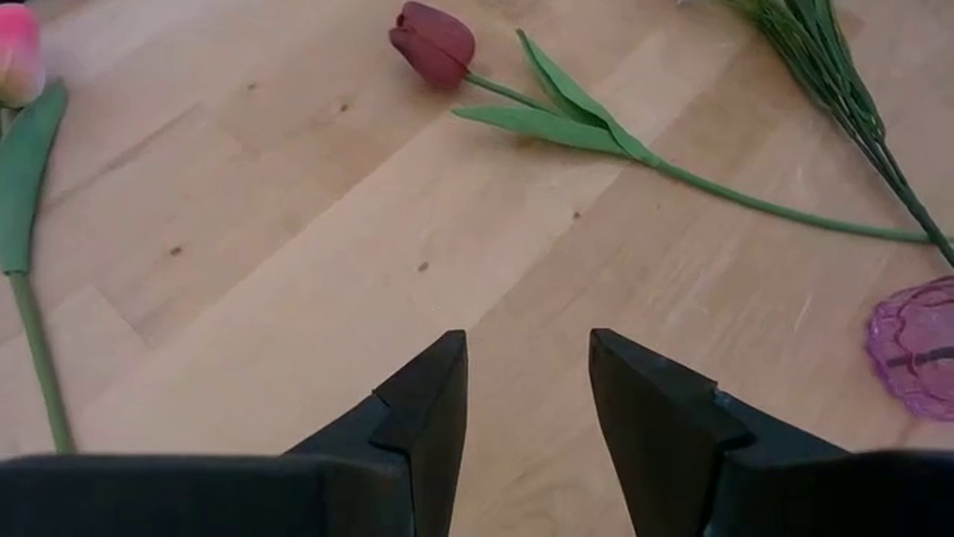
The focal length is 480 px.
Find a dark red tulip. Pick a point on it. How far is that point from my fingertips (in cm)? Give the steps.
Where the fingertips would meet: pixel (525, 358), depth ≈ 11.0 cm
Dark red tulip: pixel (433, 38), depth ≈ 25.4 cm
Ahead = object depth − fingertip depth = 25.4 − 11.0 = 14.4 cm
Right of the fingertips ≈ -3.5 cm
Down from the fingertips ≈ -14.4 cm
Distance = √(ahead² + right² + down²) = √(14.4² + (-3.5)² + (-14.4)²) = 20.7 cm
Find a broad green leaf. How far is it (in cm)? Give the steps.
Pixel: (528, 121)
Opposite edges: (473, 107), (617, 145)
Size in pixels = √((617 − 473)² + (145 − 107)²) = 149 px
Actual size ≈ 8.4 cm
Depth = focal length × actual size / size in pixels = 480 × 8.4 / 149 = 27.1 cm
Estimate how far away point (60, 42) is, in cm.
26.3
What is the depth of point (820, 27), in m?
0.30
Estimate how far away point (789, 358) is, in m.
0.25
